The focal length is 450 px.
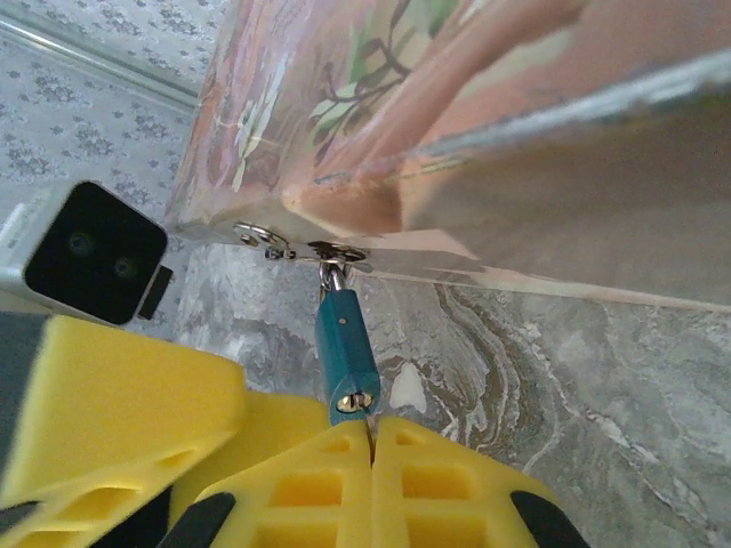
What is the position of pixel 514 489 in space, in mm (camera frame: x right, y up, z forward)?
(21, -31, 64)

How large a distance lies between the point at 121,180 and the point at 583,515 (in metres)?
0.699

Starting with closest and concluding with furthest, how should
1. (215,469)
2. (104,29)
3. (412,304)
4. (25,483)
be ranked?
1. (25,483)
2. (215,469)
3. (412,304)
4. (104,29)

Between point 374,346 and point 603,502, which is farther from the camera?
point 374,346

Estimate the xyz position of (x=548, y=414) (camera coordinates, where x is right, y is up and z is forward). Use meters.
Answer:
(0.047, -0.037, 0.115)

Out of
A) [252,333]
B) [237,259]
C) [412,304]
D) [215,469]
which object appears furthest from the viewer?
[237,259]

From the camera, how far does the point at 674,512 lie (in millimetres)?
87

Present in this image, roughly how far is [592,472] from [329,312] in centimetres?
7.1

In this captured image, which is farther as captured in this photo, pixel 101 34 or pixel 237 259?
pixel 101 34

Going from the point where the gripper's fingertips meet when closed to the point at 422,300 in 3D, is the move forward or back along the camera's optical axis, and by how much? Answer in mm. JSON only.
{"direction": "forward", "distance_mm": 77}

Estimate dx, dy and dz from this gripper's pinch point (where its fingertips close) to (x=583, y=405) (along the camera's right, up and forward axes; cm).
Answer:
(5.1, 0.3, 1.4)

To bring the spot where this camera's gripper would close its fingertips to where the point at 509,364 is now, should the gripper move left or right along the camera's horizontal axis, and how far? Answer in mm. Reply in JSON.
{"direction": "right", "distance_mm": 40}

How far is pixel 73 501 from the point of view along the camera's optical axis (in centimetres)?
7.0

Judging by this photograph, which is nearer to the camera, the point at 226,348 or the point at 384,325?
the point at 384,325

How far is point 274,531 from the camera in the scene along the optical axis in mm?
59

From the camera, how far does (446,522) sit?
0.194ft

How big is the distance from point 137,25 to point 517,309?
2.187ft

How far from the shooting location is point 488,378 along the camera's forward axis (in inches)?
5.31

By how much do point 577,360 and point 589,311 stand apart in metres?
0.013

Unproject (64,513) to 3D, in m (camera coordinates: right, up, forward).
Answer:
(-0.048, -0.038, 0.069)

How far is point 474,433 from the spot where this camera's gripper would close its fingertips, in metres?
0.052

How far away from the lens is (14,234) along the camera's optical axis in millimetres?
133

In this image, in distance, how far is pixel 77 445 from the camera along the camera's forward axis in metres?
0.069

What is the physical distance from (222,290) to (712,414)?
407mm

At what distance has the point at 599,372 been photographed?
0.107 m

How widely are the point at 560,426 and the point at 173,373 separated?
92mm

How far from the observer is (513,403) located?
12.5 centimetres
